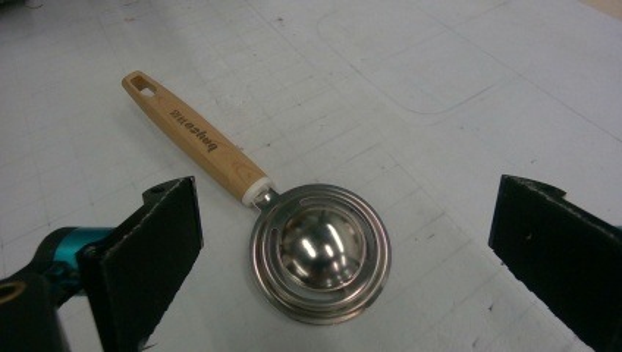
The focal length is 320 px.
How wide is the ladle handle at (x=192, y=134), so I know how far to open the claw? 2.0 cm
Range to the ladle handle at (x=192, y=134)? 18.3 cm
